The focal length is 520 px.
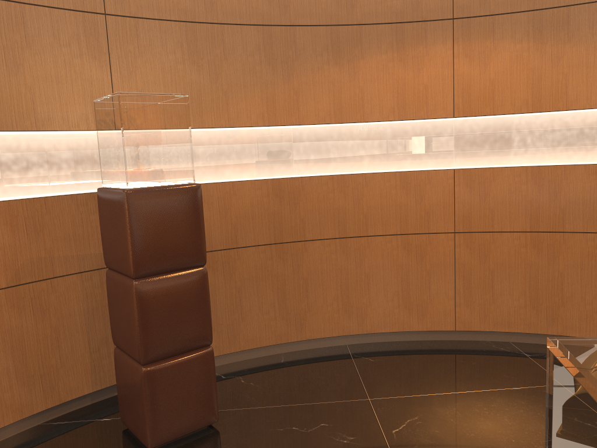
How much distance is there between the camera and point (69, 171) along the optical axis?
3.31 meters

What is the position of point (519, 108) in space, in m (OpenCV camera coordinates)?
(1.69, -0.89, 3.96)

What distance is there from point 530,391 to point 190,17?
11.4 ft

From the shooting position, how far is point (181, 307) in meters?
2.93

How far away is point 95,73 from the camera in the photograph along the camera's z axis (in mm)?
3367

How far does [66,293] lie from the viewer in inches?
132

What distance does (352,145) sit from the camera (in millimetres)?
4134

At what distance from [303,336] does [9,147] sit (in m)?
2.54

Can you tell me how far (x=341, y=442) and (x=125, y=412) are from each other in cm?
130

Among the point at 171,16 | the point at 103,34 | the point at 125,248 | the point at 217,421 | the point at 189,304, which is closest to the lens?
the point at 125,248

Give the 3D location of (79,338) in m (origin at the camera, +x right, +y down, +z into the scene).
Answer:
(-1.45, 0.75, 3.42)

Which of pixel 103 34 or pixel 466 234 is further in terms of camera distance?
pixel 466 234

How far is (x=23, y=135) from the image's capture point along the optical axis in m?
3.11

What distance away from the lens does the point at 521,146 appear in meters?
4.00

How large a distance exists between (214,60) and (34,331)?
220 centimetres

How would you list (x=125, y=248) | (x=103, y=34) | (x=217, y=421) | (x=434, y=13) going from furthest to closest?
1. (x=434, y=13)
2. (x=103, y=34)
3. (x=217, y=421)
4. (x=125, y=248)

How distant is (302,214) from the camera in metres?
4.14

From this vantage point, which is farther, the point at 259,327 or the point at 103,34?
the point at 259,327

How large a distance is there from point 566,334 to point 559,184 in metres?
1.19

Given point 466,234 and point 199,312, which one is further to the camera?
point 466,234

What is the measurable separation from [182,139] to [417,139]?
80.0 inches

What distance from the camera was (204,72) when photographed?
3.76 m

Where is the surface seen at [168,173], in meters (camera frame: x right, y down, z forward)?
(-0.72, -0.28, 2.87)
